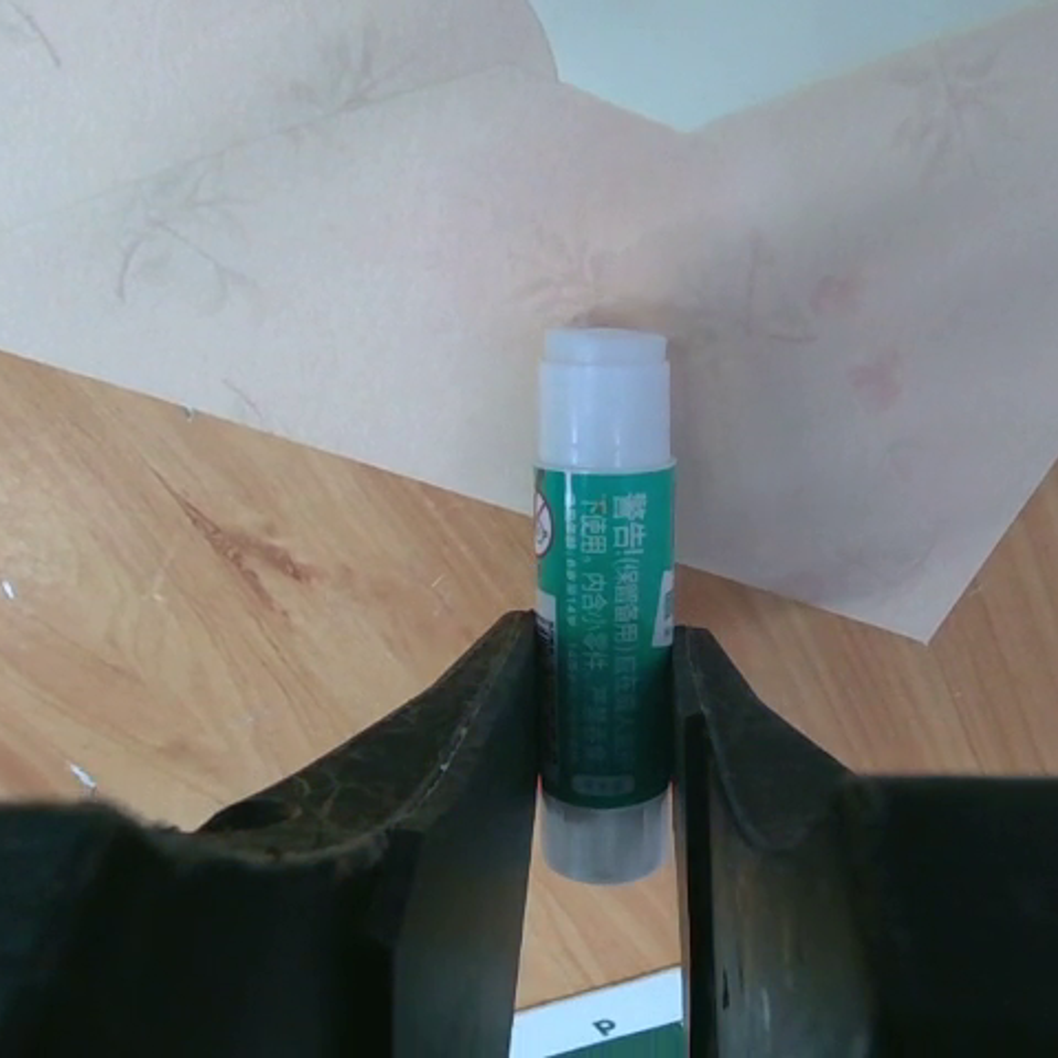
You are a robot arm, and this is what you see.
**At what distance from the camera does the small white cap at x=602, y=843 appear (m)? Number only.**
0.134

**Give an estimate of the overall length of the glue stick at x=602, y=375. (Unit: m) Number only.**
0.078

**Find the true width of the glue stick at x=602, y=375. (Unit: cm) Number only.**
1.8

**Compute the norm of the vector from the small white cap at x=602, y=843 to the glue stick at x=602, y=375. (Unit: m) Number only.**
0.065

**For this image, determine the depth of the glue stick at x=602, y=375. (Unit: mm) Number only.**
121

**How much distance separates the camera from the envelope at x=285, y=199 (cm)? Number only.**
12.5

